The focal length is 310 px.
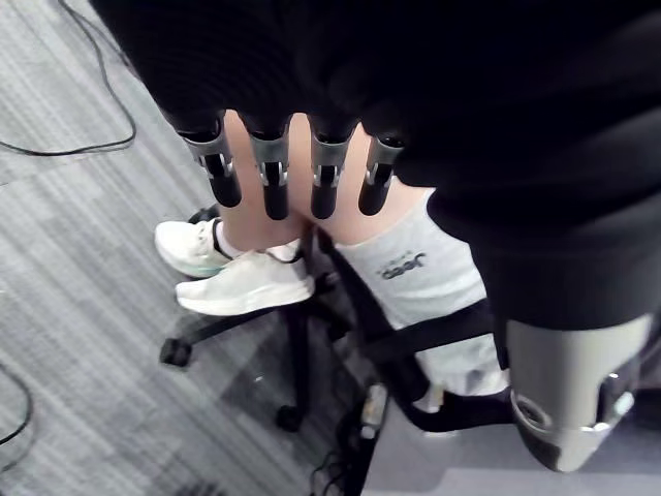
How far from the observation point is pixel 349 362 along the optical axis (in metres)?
0.807

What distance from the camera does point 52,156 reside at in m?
0.573

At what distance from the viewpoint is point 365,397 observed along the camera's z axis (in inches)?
32.09

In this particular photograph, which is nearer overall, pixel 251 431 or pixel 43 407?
pixel 43 407

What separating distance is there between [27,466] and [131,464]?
14.3 centimetres

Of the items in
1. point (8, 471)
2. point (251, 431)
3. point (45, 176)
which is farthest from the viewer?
point (251, 431)

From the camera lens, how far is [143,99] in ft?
2.380

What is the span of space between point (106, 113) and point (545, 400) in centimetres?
86.3

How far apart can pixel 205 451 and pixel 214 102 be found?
0.733 metres

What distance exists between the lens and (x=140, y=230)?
64.4 centimetres

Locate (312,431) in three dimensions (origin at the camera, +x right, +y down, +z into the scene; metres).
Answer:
(-0.066, 0.434, 0.786)

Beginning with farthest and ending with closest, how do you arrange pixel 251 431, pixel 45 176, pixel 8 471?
1. pixel 251 431
2. pixel 45 176
3. pixel 8 471

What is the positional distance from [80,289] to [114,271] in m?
0.060

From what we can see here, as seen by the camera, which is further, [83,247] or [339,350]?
[339,350]

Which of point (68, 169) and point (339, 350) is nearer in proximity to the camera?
point (68, 169)

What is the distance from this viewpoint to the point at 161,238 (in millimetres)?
645

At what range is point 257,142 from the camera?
0.442ft

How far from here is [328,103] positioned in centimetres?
6.5

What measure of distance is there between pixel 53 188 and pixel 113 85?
11.01 inches

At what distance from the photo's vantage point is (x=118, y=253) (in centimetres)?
60.6

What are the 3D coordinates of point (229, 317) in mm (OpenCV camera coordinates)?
(-238, 131, 685)

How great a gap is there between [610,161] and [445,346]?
426 millimetres

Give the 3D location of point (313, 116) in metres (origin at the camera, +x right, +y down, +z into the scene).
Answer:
(-0.006, -0.036, 0.079)
